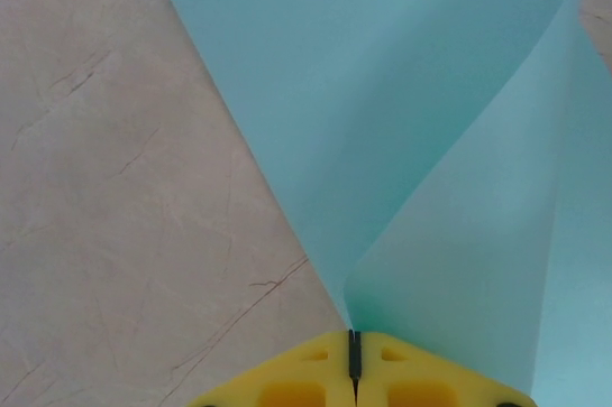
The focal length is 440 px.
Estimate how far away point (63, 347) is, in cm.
12.3
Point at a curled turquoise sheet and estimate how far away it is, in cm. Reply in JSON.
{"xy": [483, 205], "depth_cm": 11.8}
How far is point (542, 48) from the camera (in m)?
0.12
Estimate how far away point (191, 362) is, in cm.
12.1
